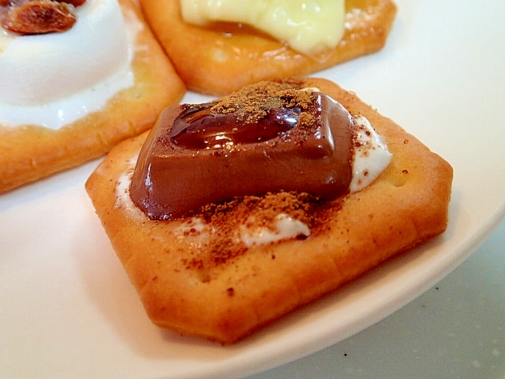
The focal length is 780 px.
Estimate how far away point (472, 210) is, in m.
0.120
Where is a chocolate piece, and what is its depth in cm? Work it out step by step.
Position in the image: (244, 152)
Edge pixels: (133, 174), (351, 132)
Size in the image = √((351 - 133)² + (174 - 132)²) = 222 px
True size ≈ 3.3 cm
Depth = focal length × true size / size in the image = 780 × 3.3 / 222 = 11.6 cm
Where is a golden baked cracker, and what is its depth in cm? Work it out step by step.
Position in the image: (278, 268)
Edge pixels: (127, 271), (449, 198)
Size in the image = √((449 - 127)² + (271 - 198)²) = 330 px
True size ≈ 4.7 cm
Depth = focal length × true size / size in the image = 780 × 4.7 / 330 = 11.1 cm
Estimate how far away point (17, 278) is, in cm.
12.2
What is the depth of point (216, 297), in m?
0.107
